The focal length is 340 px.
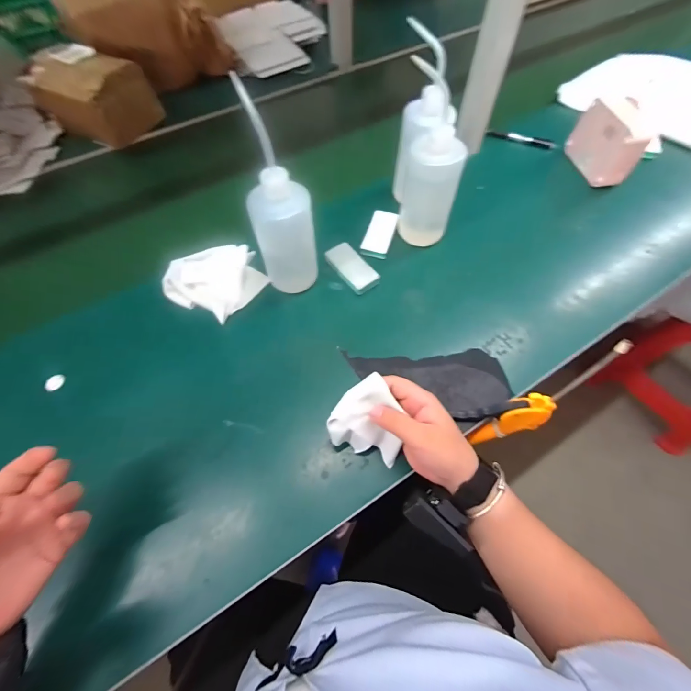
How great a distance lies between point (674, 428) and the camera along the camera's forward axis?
103.2 cm

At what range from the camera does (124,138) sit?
2.234 feet

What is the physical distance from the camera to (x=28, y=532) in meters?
0.285

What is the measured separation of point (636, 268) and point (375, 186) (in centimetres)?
47.4

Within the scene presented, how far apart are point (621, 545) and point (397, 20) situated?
182.9cm

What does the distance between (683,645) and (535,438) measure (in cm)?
57.7

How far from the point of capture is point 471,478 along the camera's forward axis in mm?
341

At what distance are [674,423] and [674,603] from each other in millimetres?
484

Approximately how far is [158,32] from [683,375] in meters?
1.845

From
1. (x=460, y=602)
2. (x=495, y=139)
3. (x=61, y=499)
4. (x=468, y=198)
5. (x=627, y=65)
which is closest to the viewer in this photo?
(x=61, y=499)

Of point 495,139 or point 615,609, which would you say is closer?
point 615,609

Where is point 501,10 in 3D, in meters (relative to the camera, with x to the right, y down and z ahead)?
(0.224, -0.480, 0.482)

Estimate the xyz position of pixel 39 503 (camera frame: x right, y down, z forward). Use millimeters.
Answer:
(-265, 137, 292)

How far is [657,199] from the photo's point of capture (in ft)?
1.938

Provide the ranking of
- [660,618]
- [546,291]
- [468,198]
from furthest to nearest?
[660,618] → [468,198] → [546,291]

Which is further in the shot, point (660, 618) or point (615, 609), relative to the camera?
point (660, 618)

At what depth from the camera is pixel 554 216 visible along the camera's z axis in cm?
59.3

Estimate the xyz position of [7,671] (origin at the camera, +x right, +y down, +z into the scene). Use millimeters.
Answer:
(-228, 220, 227)

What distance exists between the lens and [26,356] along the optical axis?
0.560 meters

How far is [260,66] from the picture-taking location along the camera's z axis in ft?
2.661

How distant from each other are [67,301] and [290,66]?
75.5cm

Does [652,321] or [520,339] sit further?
[652,321]

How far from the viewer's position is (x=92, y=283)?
788mm
